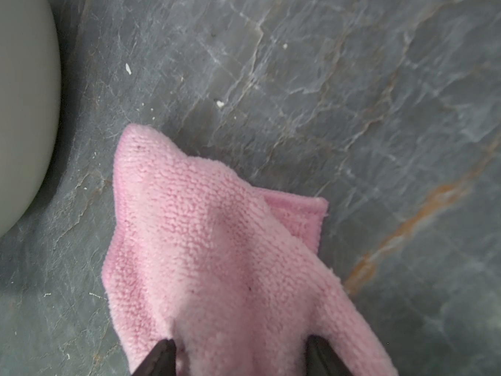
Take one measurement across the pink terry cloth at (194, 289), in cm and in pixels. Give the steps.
Actual size ≈ 10.2 cm
Edge pixels: (113, 323), (319, 237)
Size in the image = √((319 - 113)² + (323 - 237)²) = 223 px
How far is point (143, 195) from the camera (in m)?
0.109
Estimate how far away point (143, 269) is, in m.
0.113
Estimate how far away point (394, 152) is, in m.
0.085
